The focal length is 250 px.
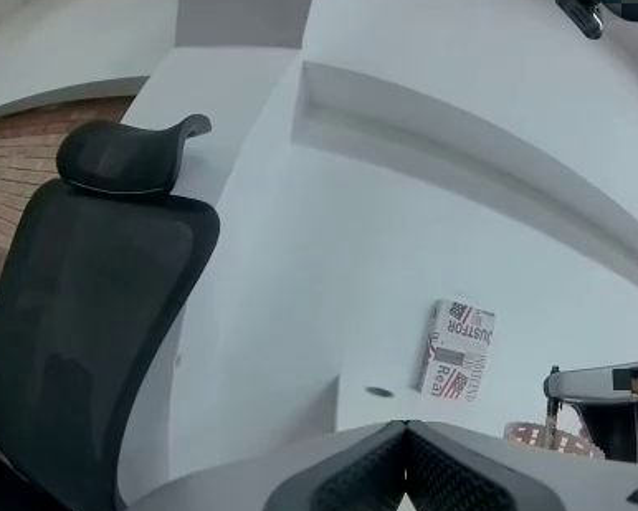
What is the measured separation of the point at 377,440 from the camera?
0.253 ft

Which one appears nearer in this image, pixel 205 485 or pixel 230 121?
pixel 205 485

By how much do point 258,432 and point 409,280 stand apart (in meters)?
0.56

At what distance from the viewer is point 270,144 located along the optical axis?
2.040ft

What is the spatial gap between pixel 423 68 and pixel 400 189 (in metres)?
0.34

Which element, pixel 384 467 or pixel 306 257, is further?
pixel 306 257

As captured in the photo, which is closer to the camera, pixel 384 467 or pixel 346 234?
pixel 384 467

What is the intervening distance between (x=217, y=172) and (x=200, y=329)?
0.31 meters

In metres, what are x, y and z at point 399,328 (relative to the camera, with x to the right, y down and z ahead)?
(0.197, 0.185, 0.591)

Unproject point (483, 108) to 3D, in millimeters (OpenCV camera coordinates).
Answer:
(402, -417, 533)

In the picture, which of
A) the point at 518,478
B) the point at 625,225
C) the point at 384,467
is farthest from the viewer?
the point at 625,225

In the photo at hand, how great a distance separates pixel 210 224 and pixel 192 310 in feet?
0.66

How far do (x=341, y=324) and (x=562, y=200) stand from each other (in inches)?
34.58

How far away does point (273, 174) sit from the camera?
68.8 cm

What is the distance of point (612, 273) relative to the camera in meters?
0.54

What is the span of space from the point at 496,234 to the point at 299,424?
0.78 m

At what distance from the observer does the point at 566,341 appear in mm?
517

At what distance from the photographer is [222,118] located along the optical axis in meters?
0.54

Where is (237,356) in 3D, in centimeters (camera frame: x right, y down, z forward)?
(-21.6, 24.5, 61.9)

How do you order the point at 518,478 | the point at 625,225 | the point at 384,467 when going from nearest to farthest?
the point at 518,478 < the point at 384,467 < the point at 625,225

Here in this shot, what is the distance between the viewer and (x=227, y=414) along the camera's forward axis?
591 millimetres

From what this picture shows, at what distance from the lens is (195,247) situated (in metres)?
0.35

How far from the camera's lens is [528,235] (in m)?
0.61
